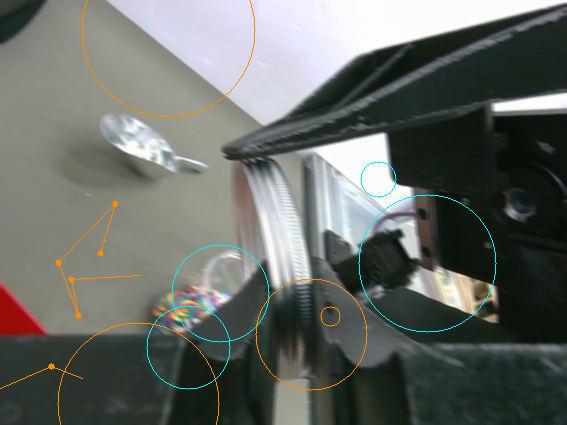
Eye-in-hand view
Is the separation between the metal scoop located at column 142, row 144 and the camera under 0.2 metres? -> No.
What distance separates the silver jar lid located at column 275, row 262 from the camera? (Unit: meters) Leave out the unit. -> 0.113
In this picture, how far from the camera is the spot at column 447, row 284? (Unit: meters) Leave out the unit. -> 1.006
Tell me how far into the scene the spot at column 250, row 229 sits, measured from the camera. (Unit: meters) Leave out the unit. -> 0.167
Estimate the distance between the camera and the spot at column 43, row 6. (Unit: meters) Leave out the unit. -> 0.501
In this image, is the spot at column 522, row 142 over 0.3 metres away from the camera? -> No.
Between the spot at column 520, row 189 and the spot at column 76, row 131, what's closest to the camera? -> spot at column 520, row 189
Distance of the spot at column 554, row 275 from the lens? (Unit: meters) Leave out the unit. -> 0.137
